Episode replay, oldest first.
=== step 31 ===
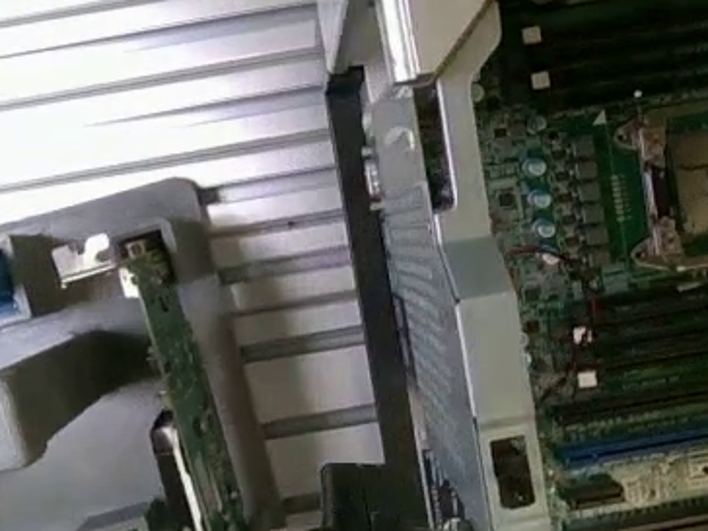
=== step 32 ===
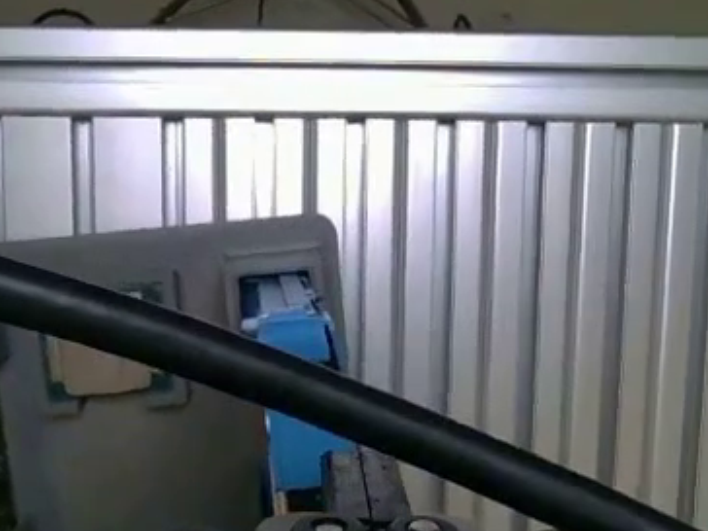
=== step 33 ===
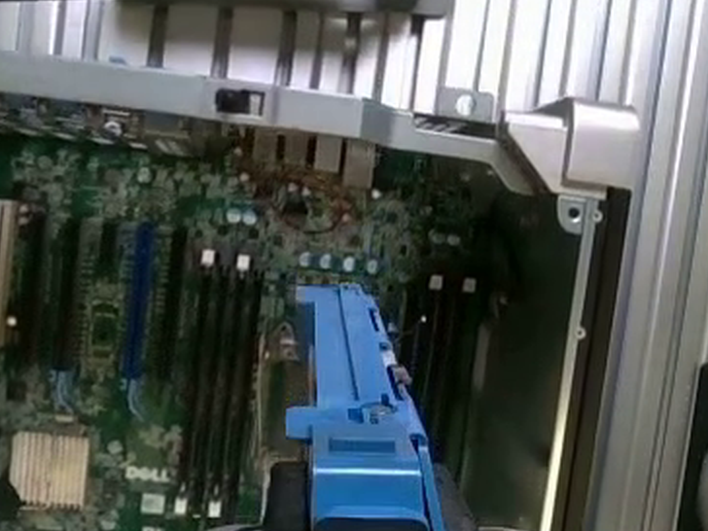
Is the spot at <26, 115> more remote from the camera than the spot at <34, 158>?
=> No.
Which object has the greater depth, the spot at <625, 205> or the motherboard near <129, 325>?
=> The motherboard near <129, 325>.
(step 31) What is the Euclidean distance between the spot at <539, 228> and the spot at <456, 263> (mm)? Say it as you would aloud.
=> One hundred fifty-two millimetres.
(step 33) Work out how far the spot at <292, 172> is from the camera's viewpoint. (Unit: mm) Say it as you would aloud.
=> Four hundred fifty-six millimetres.
